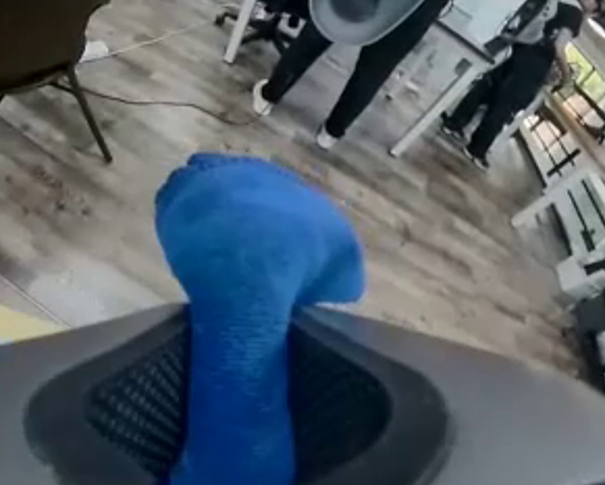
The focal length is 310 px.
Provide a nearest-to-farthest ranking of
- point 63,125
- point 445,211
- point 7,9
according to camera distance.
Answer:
point 7,9 → point 63,125 → point 445,211

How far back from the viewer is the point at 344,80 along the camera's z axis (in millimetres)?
2040

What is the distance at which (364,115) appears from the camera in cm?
192.2

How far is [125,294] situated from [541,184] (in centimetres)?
394.6

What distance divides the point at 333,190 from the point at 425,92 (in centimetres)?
201.8

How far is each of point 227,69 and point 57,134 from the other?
0.978m

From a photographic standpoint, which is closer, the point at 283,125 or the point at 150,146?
the point at 150,146

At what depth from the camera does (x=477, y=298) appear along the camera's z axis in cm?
159.5

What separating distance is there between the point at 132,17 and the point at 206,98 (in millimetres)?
782

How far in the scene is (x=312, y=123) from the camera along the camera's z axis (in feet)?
5.264

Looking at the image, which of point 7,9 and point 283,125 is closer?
point 7,9

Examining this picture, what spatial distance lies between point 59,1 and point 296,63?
1.037 meters

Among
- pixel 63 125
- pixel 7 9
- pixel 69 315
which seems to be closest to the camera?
pixel 7 9

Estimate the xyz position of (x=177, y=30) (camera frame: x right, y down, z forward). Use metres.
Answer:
(-0.719, -1.218, 1.441)

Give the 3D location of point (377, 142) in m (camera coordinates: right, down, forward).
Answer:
(0.465, -0.581, 1.826)

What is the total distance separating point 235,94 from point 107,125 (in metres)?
0.682

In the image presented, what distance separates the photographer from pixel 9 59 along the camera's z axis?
0.396 meters

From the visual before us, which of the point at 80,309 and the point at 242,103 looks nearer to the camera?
the point at 80,309

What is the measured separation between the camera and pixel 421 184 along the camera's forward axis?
6.002 ft

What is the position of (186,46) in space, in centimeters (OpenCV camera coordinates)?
(-63.3, -105.8, 140.8)

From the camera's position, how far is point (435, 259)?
1567 mm

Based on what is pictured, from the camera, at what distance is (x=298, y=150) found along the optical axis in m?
1.444

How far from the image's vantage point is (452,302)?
148.3 cm
